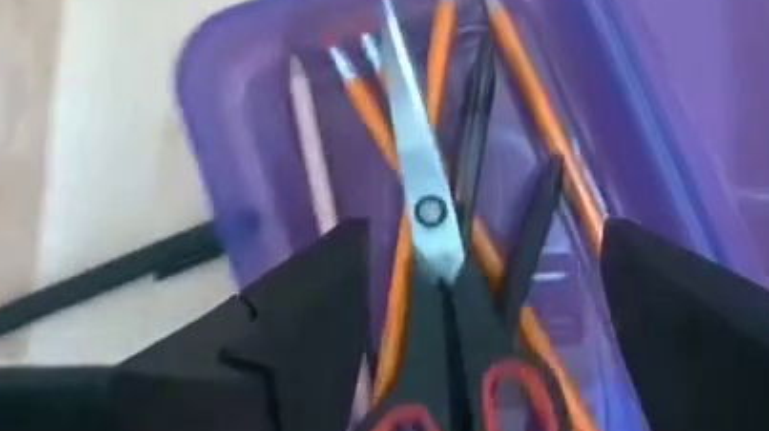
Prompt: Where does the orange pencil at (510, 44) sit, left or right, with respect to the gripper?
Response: right

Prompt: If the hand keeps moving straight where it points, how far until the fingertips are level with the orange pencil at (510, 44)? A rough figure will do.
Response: about 13 cm

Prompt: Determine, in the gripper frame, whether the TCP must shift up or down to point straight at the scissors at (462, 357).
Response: down

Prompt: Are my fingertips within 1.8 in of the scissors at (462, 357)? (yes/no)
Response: no

